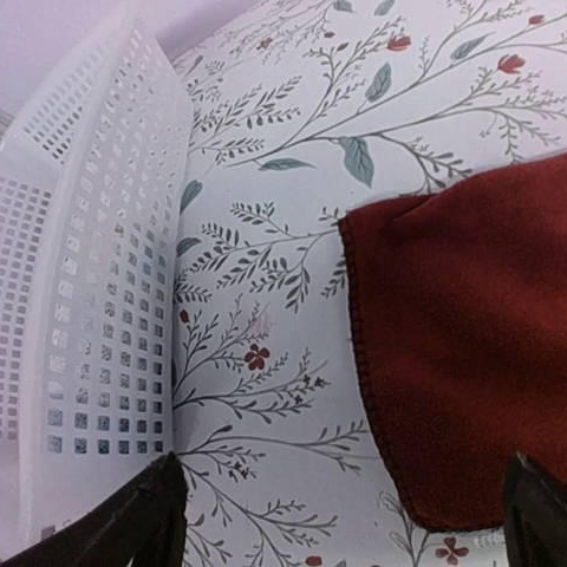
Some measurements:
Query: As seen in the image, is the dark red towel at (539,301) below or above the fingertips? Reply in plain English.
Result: In the image, the dark red towel at (539,301) is above the fingertips.
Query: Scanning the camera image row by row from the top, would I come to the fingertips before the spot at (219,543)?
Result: Yes.
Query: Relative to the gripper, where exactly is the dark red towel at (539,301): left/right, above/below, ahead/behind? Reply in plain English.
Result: Shift 72 millimeters to the right, 20 millimeters up and 58 millimeters forward.
